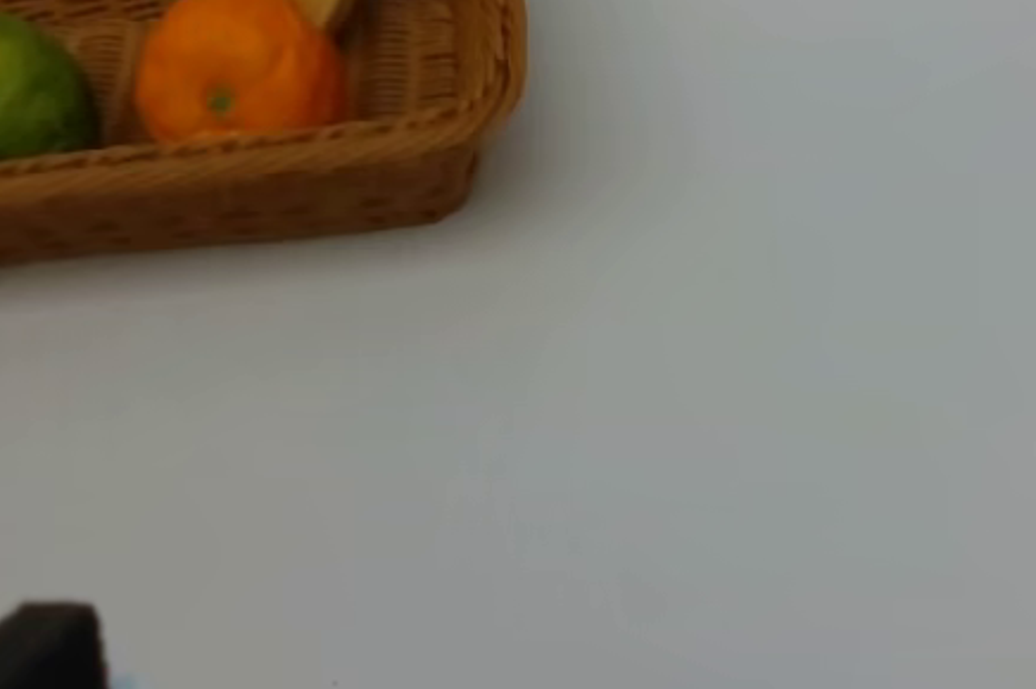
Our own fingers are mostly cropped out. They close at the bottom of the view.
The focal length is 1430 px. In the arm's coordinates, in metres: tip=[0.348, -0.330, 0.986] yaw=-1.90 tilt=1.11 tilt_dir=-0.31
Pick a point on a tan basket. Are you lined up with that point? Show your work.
Tan basket: pixel (184, 205)
Spot straight below the gripper: below the picture
Offset right in the picture ≈ -0.154 m
Offset up in the picture ≈ 0.300 m
Picture right, in the arm's axes = (cos(yaw), sin(yaw)) = (cos(-1.90), sin(-1.90)) = (-0.323, -0.946)
Picture up, in the arm's axes = (-sin(yaw), cos(yaw)) = (0.946, -0.323)
Move = offset right × picture right + offset up × picture up = -0.154 × (-0.323, -0.946) + 0.300 × (0.946, -0.323) = (0.334, 0.049) m
Goal = tip + move = (0.348, -0.330) + (0.334, 0.049) = (0.682, -0.281) m
Distance to move = √(0.334² + 0.049²) = 0.338 m
Lined up (within 0.02 m)? 0.338 ≥ 0.02, so no
